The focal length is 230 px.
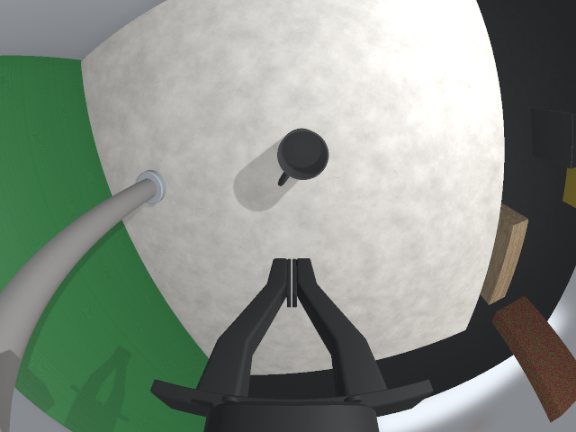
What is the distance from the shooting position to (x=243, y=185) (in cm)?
52.2

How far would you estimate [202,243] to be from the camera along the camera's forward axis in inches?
23.21

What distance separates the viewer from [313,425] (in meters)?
0.037

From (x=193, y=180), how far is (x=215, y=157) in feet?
0.268

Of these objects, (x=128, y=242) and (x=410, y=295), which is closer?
(x=128, y=242)

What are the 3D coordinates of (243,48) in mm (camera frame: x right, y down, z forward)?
(-97, -365, 396)

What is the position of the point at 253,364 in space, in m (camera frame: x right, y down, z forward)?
(-0.148, 0.633, 0.824)

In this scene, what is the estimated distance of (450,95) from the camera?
0.405 meters

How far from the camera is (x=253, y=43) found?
0.391m

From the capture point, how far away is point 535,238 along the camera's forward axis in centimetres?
132.8

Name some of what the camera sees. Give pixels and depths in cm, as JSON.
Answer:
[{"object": "mug", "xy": [301, 155], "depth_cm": 48.5}]

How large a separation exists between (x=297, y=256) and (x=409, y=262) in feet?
1.081

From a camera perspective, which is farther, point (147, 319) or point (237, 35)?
point (147, 319)

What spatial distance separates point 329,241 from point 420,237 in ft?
0.862

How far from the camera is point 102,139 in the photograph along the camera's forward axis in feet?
1.559

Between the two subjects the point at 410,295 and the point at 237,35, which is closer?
the point at 237,35

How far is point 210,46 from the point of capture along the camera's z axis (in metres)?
0.392

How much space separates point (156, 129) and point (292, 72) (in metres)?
0.350
